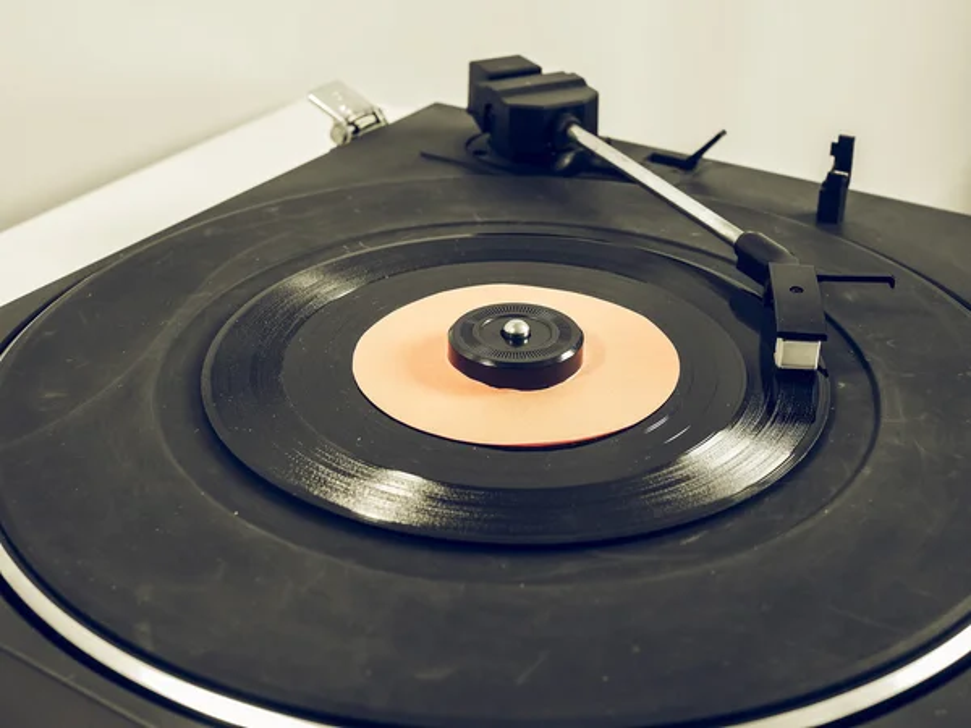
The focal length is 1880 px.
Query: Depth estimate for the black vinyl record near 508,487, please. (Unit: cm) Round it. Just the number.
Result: 48
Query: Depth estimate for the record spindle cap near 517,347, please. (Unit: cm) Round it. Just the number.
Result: 54
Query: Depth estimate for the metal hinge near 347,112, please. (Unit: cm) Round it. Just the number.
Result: 72
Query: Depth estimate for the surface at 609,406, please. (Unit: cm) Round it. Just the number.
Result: 52
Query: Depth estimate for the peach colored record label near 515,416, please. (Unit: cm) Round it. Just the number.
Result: 52
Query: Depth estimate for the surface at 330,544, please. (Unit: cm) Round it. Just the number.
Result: 46
